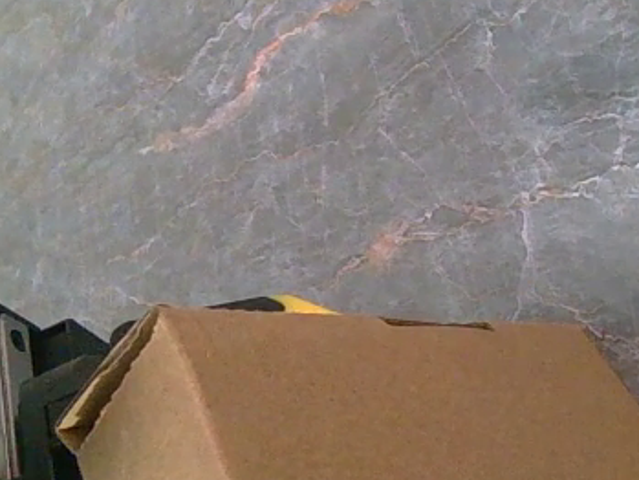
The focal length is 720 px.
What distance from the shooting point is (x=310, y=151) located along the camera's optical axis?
30.0 centimetres

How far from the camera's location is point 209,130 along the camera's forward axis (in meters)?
0.355

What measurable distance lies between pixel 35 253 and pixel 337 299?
0.286 meters

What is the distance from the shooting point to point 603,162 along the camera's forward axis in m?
0.203

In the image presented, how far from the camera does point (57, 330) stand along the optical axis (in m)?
0.196

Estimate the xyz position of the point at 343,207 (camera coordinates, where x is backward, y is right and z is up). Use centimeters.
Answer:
(-28.3, 1.0, 1.2)

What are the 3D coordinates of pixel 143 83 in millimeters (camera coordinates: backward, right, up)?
(-403, -92, 83)

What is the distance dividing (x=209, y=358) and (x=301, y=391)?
1.6cm

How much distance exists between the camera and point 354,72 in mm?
284

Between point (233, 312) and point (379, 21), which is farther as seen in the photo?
point (379, 21)

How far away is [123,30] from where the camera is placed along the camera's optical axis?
1.388 ft

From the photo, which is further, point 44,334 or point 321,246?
point 321,246

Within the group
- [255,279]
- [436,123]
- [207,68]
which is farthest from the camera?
[207,68]

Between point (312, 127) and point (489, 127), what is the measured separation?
0.089 meters

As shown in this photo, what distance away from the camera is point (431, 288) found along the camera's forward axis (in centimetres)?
24.8

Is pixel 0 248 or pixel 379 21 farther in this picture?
pixel 0 248

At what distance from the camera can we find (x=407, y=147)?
26.1 centimetres

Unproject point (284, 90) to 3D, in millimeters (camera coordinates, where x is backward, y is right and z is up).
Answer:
(-315, -14, 63)

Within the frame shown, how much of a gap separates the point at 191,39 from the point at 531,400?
0.279 metres

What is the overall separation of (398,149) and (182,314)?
6.46 inches

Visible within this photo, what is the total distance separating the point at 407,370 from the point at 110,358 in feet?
0.173

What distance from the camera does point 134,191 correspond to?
40.4 centimetres

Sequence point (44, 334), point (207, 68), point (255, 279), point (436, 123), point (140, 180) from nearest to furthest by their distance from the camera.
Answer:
point (44, 334)
point (436, 123)
point (255, 279)
point (207, 68)
point (140, 180)
